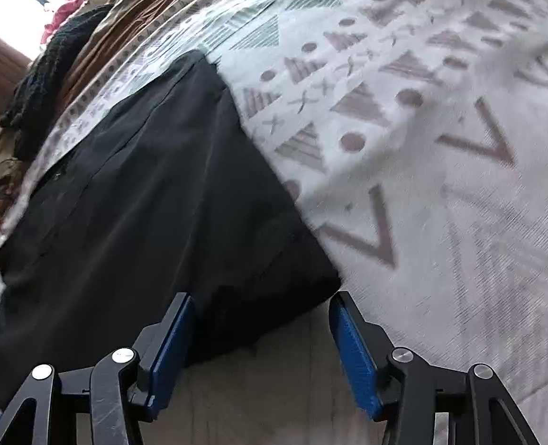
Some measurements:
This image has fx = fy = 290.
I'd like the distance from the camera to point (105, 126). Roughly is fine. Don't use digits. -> Two hundred ninety-seven millimetres
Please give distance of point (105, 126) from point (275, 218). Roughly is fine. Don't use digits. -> Two hundred seventy-seven millimetres
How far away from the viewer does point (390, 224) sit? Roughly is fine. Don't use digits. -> One hundred forty-one millimetres
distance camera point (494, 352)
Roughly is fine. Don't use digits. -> Ninety-two millimetres
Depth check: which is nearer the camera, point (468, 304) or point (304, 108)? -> Point (468, 304)
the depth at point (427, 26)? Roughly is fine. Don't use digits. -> One hundred sixty-seven millimetres
